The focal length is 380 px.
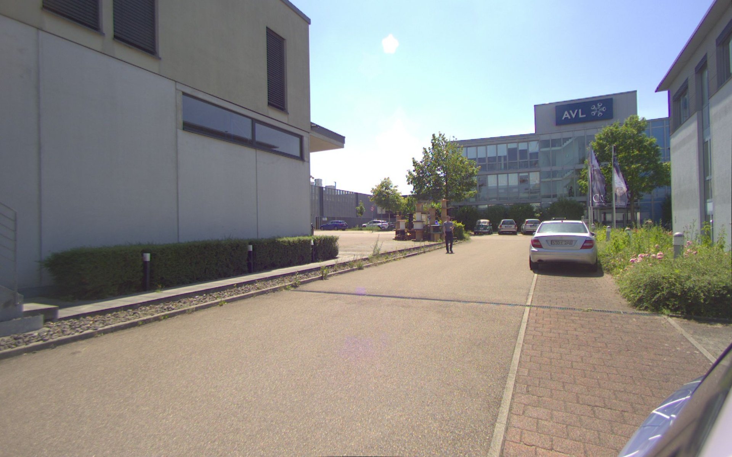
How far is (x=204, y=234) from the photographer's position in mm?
10315

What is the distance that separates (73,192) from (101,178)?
24.3 inches

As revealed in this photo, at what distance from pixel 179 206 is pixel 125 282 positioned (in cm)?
260

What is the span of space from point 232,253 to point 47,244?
3.60m

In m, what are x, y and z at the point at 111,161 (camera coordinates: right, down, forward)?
(-5.37, -1.31, 8.16)

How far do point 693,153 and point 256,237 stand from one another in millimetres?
21381

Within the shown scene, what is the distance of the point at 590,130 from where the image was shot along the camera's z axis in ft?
140

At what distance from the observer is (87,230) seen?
772 centimetres

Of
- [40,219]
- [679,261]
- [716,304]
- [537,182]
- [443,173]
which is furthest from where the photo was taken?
[537,182]

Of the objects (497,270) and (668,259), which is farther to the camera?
(497,270)

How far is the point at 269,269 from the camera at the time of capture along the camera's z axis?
10614mm

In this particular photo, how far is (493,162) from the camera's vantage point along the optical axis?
4753cm

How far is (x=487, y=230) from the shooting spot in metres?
37.2

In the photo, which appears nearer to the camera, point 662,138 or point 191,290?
point 191,290

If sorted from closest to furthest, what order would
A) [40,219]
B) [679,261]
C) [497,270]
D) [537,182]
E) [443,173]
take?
1. [679,261]
2. [40,219]
3. [497,270]
4. [443,173]
5. [537,182]

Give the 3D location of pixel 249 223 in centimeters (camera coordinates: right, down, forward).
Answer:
(-350, -2, 1182)

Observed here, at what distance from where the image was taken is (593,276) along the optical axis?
9.51m

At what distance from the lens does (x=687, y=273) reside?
593 centimetres

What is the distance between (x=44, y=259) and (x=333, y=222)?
48.5m

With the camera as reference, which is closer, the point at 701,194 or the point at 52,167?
the point at 52,167

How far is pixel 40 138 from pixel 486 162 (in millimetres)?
45856

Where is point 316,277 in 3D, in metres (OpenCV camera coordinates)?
(-1.20, 1.38, 10.16)

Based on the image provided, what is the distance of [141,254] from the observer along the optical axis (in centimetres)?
772
